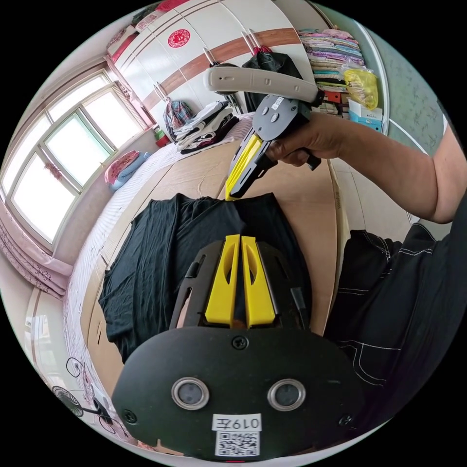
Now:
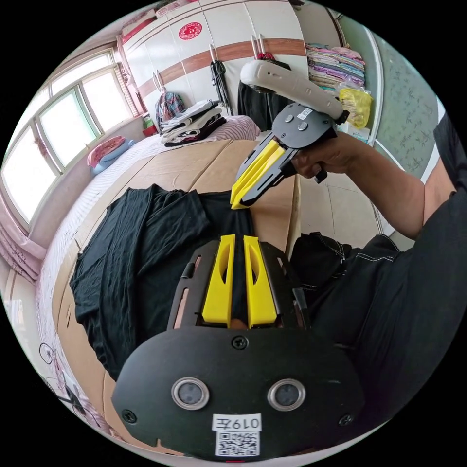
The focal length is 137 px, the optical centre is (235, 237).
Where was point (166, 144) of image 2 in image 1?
[182, 152]
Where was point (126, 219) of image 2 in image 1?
[154, 232]
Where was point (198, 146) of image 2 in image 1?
[217, 149]
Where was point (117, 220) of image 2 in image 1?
[143, 234]
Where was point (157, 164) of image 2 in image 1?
[177, 172]
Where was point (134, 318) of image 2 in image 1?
hidden
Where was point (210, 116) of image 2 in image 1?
[222, 117]
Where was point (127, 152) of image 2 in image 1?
[144, 165]
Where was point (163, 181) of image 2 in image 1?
[187, 189]
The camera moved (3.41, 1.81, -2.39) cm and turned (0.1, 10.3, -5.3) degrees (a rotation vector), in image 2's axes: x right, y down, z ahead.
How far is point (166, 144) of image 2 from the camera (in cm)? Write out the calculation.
Match in image 1: (182, 152)
Lens distortion: too large to triangulate
Depth ≈ 80.1 cm
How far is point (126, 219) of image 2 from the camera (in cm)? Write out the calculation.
Match in image 1: (154, 232)
Lens distortion: too large to triangulate
Depth ≈ 37.0 cm
